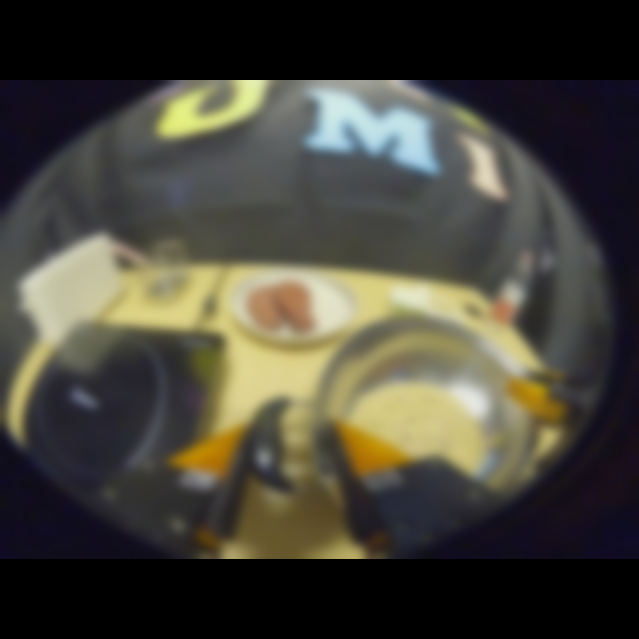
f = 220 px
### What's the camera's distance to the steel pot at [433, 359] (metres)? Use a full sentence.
Measured from the camera, the steel pot at [433, 359] is 0.244 m away.

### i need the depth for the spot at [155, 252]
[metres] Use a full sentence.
The picture puts the spot at [155, 252] at a depth of 0.328 m.

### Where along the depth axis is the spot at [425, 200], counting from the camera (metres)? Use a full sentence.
The spot at [425, 200] lies at roughly 0.434 m from the camera.

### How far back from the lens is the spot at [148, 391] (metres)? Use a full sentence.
The spot at [148, 391] appears at a camera distance of 0.138 m.

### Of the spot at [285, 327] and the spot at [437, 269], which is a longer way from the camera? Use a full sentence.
From the camera's viewpoint, the farther of the spot at [285, 327] and the spot at [437, 269] is the spot at [437, 269].

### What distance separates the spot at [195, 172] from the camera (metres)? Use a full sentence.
By my estimate, the spot at [195, 172] is 0.325 m from the camera.

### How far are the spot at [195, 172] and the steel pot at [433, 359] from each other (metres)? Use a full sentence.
The Euclidean distance from the spot at [195, 172] to the steel pot at [433, 359] measures 0.640 m.

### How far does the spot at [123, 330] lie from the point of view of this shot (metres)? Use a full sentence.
In camera coordinates, the spot at [123, 330] has a depth of 0.184 m.

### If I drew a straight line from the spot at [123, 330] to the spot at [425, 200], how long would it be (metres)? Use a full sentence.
The estimated distance from the spot at [425, 200] to the spot at [123, 330] is 0.703 m.

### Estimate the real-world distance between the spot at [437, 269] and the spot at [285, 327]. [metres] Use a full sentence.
Measured in 3D, the distance from the spot at [437, 269] to the spot at [285, 327] is 0.538 m.

